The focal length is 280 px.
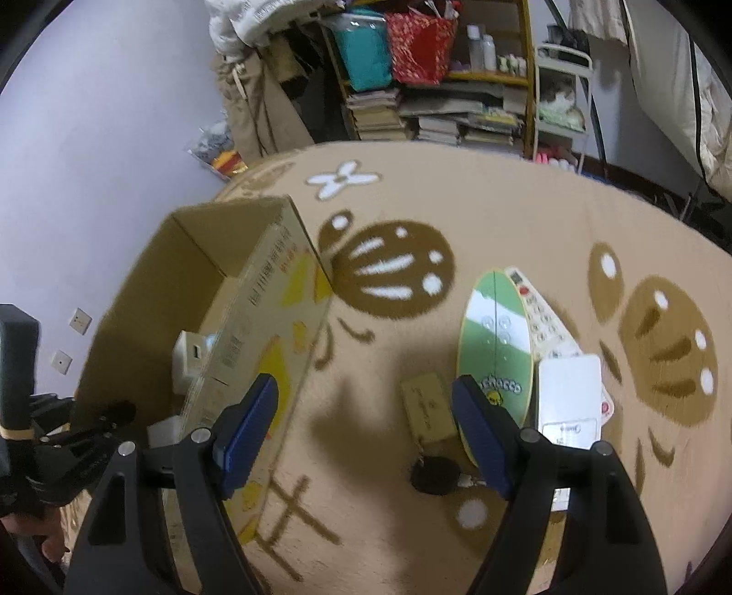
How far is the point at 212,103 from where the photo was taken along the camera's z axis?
0.885 meters

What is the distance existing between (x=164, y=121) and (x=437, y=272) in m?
1.249

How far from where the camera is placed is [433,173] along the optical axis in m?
0.328

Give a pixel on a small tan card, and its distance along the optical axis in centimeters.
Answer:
[428, 408], 18.3 centimeters

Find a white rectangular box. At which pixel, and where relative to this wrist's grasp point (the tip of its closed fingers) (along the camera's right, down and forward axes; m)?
[568,396], offset (0.130, 0.023, 0.010)

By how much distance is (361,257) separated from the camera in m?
0.270

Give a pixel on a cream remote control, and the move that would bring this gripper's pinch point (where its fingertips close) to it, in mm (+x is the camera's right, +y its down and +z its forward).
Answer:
[547, 320], offset (134, -24, 48)

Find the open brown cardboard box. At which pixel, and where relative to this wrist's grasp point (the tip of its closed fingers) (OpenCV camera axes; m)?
(256, 316), offset (-0.062, -0.030, 0.023)

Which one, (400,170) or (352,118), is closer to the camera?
(400,170)

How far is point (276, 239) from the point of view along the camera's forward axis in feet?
0.531

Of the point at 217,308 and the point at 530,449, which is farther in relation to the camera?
the point at 217,308

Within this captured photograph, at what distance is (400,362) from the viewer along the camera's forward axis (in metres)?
0.209

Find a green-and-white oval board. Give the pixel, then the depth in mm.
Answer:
(496, 338), 183 mm

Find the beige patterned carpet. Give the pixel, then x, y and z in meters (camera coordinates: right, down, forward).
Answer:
[457, 201], at (0.104, -0.115, 0.288)

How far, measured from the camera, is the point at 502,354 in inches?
6.96

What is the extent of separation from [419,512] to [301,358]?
5.70 inches

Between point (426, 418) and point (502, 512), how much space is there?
0.298 ft

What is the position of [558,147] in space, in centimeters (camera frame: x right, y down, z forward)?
(76.3, -61.6, 78.5)

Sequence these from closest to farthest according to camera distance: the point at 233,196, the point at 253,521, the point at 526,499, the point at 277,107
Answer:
the point at 526,499 < the point at 253,521 < the point at 233,196 < the point at 277,107

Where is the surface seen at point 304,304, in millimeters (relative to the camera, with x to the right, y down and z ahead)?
(-45, 0, 209)

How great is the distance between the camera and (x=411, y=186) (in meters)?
0.319

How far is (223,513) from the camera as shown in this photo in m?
0.046

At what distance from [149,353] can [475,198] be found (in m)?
0.373
